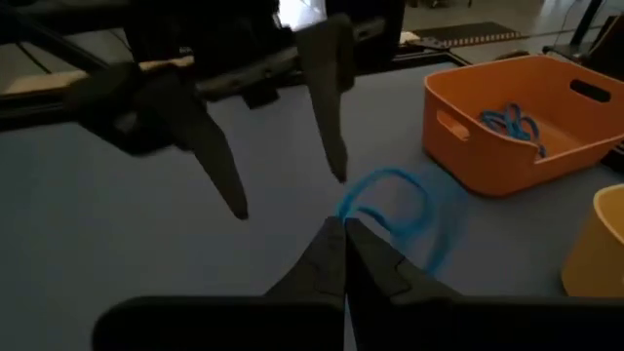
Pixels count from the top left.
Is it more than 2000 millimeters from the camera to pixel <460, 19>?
Yes

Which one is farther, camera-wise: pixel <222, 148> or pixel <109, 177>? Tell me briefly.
Probably pixel <109, 177>.

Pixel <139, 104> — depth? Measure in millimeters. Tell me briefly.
Maybe 158 millimeters.

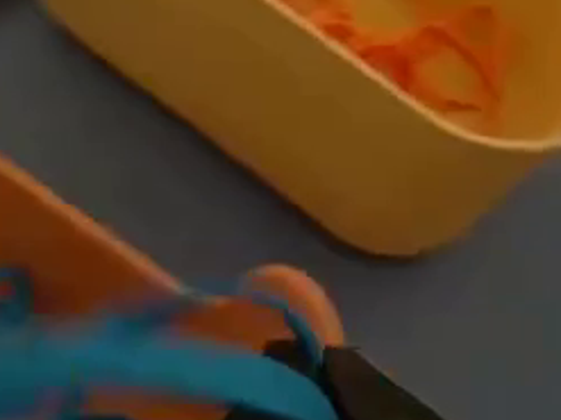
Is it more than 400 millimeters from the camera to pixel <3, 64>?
No

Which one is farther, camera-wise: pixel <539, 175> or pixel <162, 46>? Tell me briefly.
Probably pixel <539, 175>.

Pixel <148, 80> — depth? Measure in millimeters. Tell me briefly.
Maybe 258 millimeters.

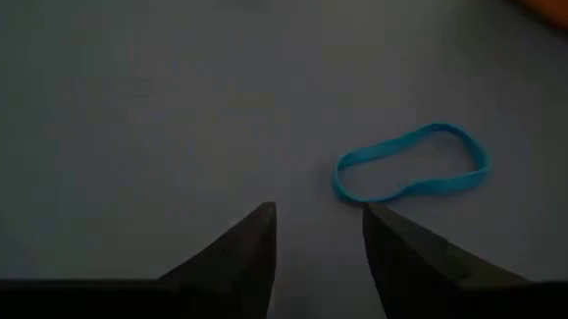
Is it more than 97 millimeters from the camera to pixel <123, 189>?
Yes

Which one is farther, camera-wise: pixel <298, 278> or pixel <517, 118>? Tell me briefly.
Probably pixel <517, 118>.

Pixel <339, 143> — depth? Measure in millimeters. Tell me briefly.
Maybe 159 millimeters.

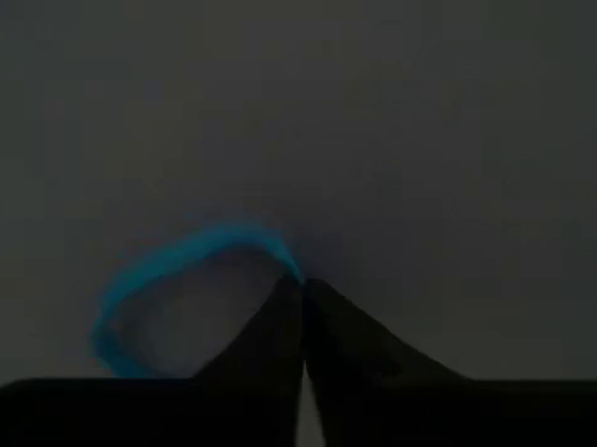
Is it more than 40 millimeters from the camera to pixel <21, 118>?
Yes

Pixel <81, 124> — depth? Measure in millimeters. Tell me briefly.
Maybe 91 millimeters.

